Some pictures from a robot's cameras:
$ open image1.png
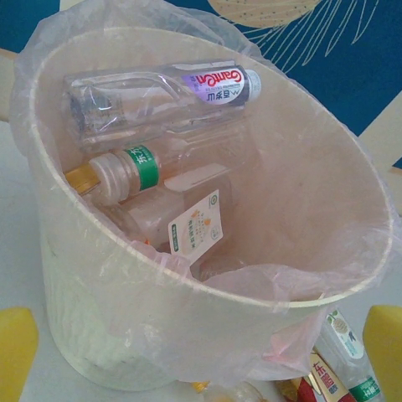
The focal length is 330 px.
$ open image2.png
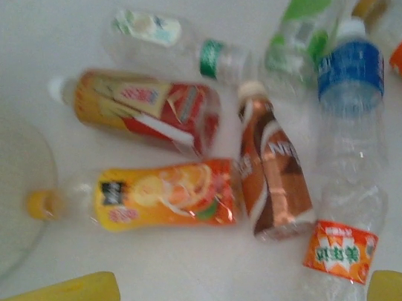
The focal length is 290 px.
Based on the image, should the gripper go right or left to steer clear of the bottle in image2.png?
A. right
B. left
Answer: B.
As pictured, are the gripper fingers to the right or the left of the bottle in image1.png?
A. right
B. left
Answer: A.
